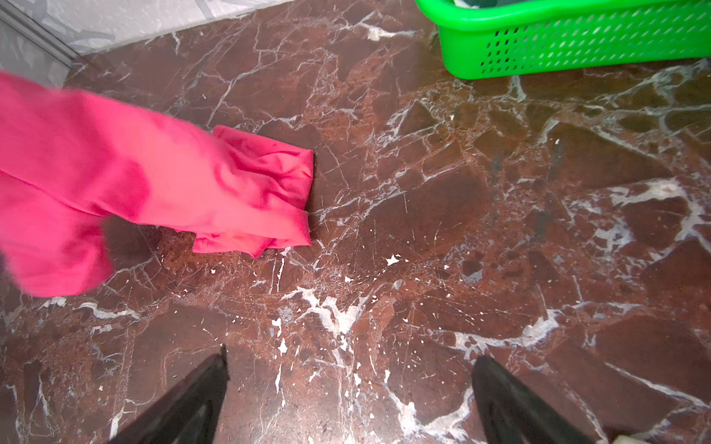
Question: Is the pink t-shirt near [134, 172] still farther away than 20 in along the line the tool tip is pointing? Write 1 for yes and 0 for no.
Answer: 0

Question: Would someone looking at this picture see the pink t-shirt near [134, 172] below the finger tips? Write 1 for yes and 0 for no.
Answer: 0.

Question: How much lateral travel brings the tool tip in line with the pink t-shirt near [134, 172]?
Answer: I'd say 20.4 cm left.

